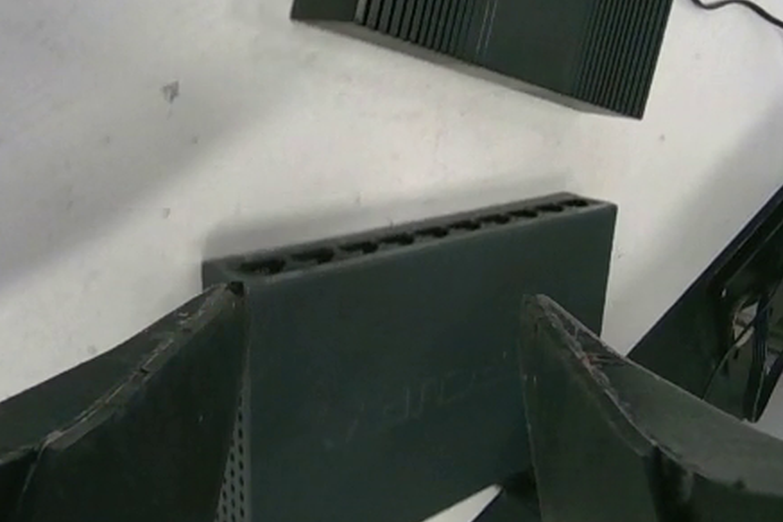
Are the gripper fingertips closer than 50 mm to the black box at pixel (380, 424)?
no
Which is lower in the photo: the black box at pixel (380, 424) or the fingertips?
the black box at pixel (380, 424)
